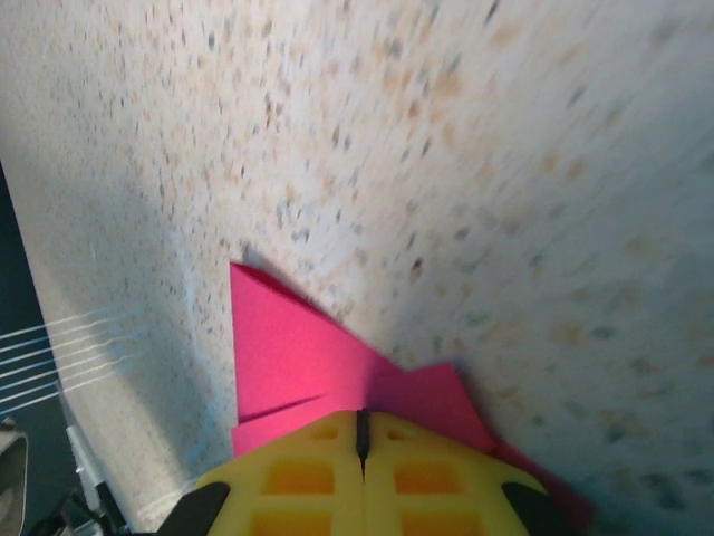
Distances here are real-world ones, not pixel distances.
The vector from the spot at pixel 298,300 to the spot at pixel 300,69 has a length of 49 mm.
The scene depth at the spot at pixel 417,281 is 76 mm.
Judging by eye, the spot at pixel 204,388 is 169 mm from the camera.
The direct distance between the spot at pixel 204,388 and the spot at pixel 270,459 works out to 110 mm.
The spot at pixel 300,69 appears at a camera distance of 84 mm.
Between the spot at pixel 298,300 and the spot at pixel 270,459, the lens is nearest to the spot at pixel 270,459.
